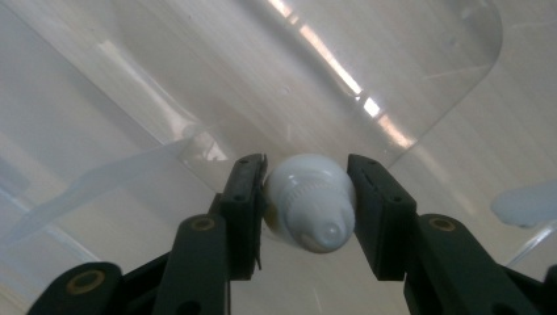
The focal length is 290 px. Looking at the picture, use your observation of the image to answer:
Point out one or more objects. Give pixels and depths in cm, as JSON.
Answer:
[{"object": "small capped bottle", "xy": [310, 201], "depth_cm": 7.7}]

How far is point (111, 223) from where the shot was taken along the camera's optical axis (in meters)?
0.17

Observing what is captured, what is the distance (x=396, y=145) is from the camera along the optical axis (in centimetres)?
16.5

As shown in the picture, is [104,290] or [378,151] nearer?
[104,290]

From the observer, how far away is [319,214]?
7.4cm

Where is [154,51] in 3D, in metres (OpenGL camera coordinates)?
(-0.066, 0.056, -0.152)

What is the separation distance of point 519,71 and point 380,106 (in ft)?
0.26

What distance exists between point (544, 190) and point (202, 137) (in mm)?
207

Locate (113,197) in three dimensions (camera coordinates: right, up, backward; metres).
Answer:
(-0.098, -0.024, -0.169)

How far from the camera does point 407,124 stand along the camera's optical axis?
0.533ft

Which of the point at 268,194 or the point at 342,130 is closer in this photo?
the point at 268,194

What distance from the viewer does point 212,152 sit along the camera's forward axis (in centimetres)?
16.4

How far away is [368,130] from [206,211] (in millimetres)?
106

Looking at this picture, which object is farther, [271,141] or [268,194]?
[271,141]

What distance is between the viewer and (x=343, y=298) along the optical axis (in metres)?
0.19

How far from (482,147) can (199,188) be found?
0.17m

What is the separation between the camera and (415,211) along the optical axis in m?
0.07

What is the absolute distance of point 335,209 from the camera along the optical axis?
2.94 inches
